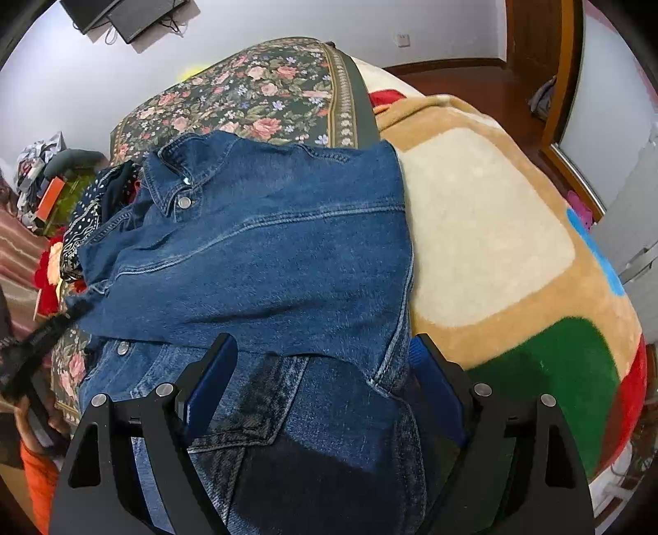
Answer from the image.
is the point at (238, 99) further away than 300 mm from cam yes
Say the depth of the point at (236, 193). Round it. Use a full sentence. The range from the camera to the point at (236, 193) is 27 cm.
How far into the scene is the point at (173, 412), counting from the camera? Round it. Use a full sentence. The distance from the camera to the point at (173, 412) is 6 cm.
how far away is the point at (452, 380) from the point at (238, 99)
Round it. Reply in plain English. Straight-line distance, the point at (238, 99) to the point at (452, 380): 59 cm.
